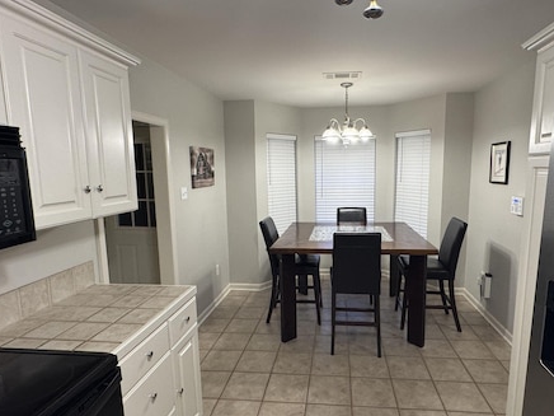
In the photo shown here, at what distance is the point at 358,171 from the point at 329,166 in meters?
0.43

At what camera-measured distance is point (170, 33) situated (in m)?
2.21

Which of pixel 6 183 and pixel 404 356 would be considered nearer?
pixel 6 183

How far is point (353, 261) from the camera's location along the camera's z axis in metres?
2.76

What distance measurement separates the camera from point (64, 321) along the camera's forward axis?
1.62 meters

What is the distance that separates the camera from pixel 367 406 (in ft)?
7.32

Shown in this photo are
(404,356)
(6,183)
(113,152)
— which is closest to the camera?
(6,183)

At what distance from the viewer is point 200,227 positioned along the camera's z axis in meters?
3.70

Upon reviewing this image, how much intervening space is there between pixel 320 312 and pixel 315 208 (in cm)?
177

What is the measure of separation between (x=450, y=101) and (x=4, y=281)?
4162mm

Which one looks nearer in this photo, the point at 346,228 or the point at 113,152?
the point at 113,152

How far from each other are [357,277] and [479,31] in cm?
193

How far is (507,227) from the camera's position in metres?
2.94

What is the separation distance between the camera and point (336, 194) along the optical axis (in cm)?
493

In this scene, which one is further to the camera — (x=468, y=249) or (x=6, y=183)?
(x=468, y=249)

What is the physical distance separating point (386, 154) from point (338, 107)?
3.09 feet

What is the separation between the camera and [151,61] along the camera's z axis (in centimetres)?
280

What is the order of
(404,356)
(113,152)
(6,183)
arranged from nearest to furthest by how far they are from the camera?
1. (6,183)
2. (113,152)
3. (404,356)

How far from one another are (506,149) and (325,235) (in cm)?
189

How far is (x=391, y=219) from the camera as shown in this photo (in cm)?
475

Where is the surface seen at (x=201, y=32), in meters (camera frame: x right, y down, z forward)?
(-0.45, -1.07, 2.17)

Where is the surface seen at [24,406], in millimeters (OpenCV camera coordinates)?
(-687, 548, 1009)

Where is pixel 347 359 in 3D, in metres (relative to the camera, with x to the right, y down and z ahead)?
(0.61, 1.27, 2.81)
